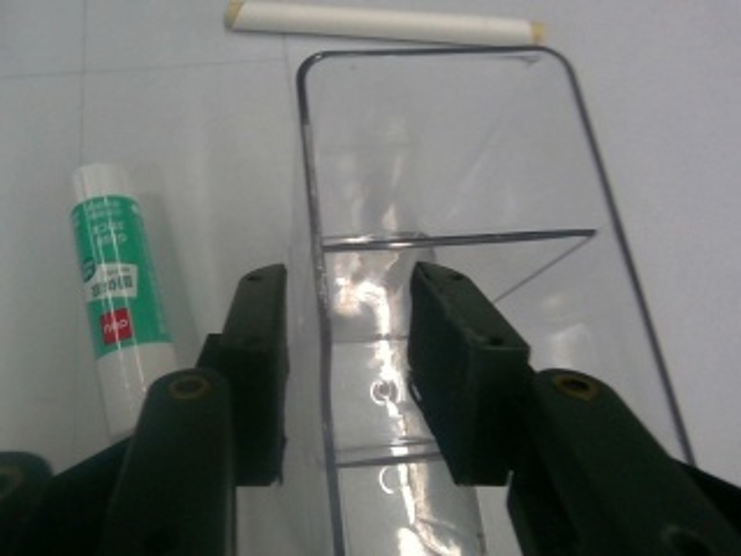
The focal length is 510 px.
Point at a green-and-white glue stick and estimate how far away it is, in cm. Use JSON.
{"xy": [130, 332], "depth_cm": 16.5}
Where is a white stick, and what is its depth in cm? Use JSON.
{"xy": [505, 35], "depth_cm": 23.4}
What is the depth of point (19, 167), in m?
0.209
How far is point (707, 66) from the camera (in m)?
0.243
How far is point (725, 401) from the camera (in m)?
0.193
